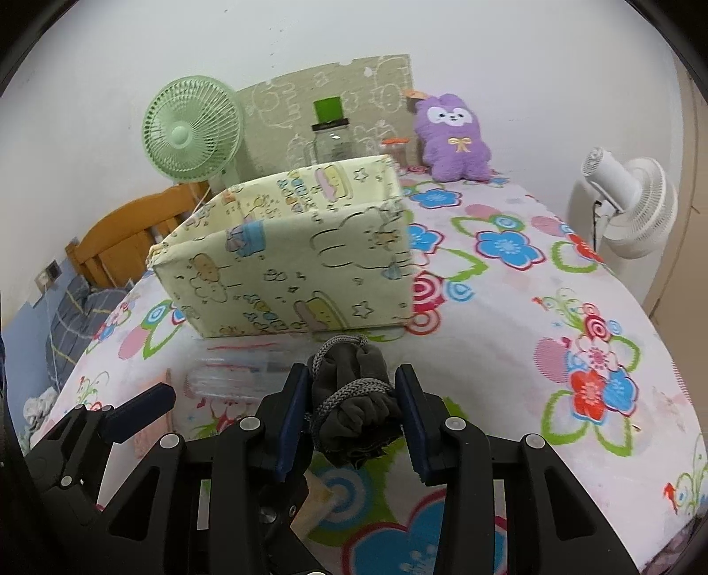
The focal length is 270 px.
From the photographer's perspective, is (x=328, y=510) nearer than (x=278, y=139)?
Yes

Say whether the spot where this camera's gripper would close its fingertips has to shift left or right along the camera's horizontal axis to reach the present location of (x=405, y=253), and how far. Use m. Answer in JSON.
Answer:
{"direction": "right", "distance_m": 0.031}

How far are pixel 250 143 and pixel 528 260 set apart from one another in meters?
0.644

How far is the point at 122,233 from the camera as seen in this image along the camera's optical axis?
0.686 meters

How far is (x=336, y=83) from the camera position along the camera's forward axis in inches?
18.05

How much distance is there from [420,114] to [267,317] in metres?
0.506

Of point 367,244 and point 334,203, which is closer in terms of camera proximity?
point 367,244

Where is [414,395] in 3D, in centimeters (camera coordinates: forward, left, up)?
(9.3, -2.3, -3.3)

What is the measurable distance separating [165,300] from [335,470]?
1.060ft

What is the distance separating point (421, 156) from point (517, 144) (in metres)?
0.259

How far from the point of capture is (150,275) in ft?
1.305

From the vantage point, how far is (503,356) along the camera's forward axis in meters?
0.162

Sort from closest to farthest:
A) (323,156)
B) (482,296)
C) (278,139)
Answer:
(482,296) < (323,156) < (278,139)

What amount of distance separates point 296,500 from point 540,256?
11.67 inches

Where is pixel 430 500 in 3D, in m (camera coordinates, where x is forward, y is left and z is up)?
(0.106, -0.039, -0.099)

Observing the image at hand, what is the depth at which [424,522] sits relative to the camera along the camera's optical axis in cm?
9.8

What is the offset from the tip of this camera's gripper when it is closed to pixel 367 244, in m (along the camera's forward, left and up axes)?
(0.025, -0.008, 0.070)

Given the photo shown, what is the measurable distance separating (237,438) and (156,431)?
0.152 m

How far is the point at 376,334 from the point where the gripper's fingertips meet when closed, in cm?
7.5

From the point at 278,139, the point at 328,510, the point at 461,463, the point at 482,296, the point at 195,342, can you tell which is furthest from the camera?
the point at 278,139

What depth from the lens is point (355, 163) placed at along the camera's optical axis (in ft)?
0.840

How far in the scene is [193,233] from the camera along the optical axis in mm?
221

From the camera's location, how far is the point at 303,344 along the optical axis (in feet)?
0.665

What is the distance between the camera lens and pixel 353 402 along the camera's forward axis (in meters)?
0.098

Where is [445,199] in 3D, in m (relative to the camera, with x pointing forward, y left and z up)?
(0.382, -0.144, 0.159)

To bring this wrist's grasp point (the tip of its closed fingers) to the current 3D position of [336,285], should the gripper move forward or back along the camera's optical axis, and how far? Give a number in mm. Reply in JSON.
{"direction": "forward", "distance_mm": 47}
